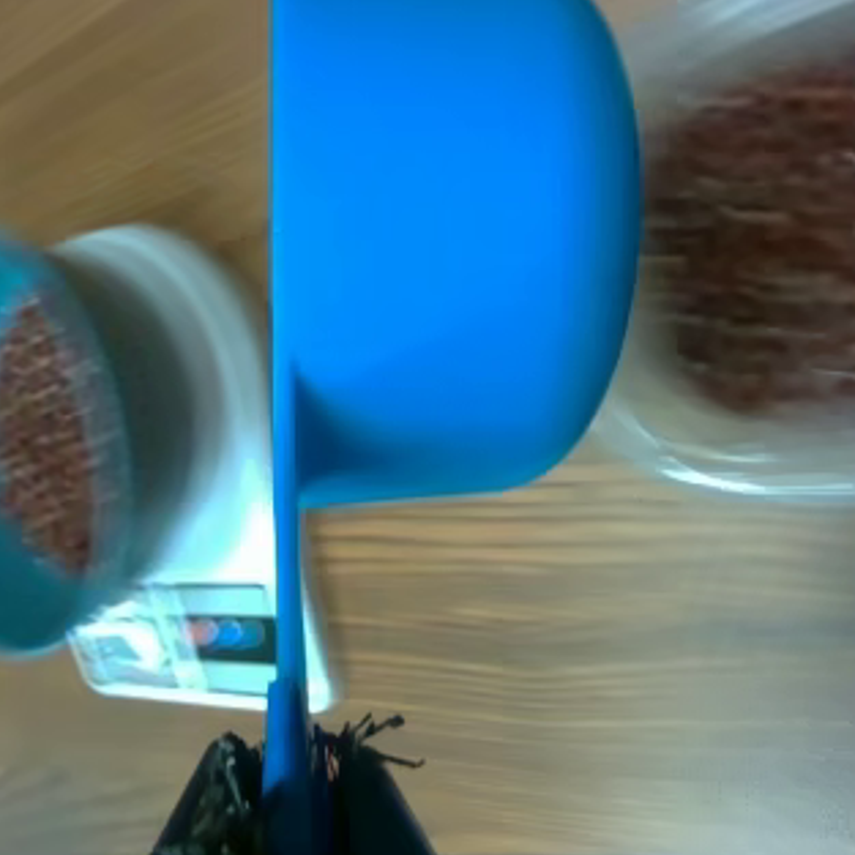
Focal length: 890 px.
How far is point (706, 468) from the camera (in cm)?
21.4
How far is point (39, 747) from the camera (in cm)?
53.3
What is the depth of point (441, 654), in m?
0.354
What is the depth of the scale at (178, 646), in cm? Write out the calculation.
Actual size ≈ 22.0 cm
Edge pixels: (152, 228), (179, 700)
Size in pixels = √((179 − 152)² + (700 − 228)²) = 473 px
Depth = focal length × actual size ÷ size in pixels = 890 × 22.0 ÷ 473 = 41.4 cm
